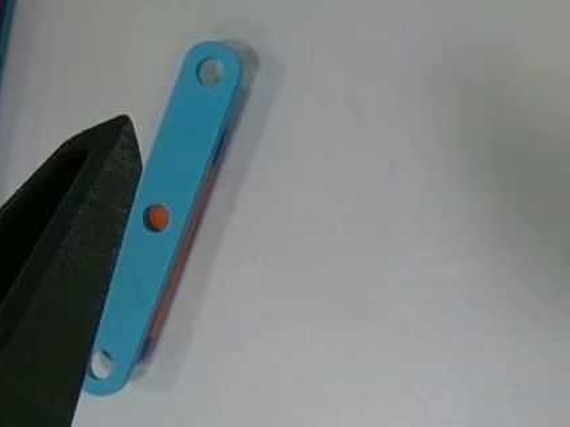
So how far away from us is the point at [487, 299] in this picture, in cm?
26.5 centimeters

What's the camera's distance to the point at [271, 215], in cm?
28.9 centimeters

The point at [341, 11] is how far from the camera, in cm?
28.5 centimeters

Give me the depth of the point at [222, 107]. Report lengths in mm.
284 millimeters

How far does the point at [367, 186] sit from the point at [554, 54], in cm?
7.3 centimeters

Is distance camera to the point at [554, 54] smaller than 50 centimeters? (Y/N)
Y

